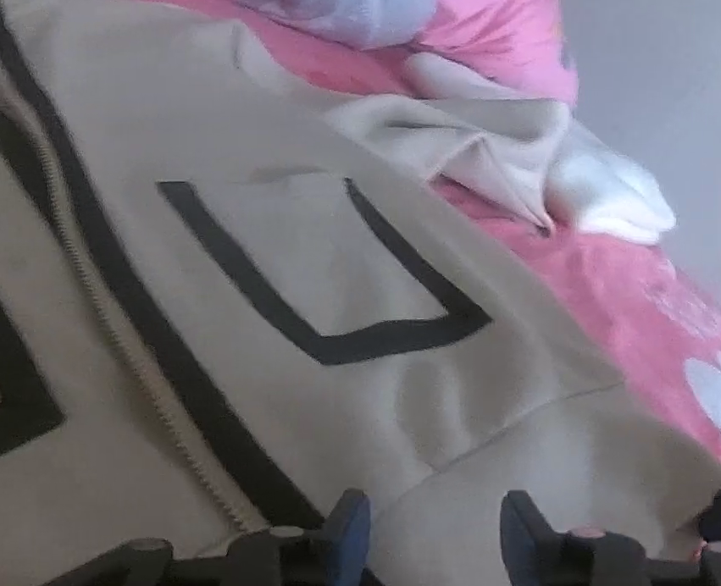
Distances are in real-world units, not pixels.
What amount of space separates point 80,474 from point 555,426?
191 millimetres

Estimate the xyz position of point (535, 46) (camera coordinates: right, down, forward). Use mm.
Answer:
(231, -347, 802)

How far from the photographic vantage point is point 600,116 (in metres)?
1.481

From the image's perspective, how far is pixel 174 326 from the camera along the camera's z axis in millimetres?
208

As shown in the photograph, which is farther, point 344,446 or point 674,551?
point 674,551

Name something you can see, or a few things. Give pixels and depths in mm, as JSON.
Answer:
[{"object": "cream jacket", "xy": [277, 251], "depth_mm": 278}, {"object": "zipper", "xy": [123, 355], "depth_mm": 192}]

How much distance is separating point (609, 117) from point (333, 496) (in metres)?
1.519

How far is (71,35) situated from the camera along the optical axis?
351mm

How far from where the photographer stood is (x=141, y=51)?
0.378 metres

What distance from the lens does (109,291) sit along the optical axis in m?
0.207

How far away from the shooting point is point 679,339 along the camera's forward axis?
495 millimetres

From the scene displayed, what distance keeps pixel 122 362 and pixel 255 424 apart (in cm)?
4.7

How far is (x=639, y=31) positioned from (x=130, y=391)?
1.589m

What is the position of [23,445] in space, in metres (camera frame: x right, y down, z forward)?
(-0.092, 0.038, 0.149)

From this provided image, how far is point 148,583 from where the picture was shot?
81mm

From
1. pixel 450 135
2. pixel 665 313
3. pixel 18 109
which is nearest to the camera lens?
pixel 18 109

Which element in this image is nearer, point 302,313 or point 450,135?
point 302,313

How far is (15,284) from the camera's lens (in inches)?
7.53
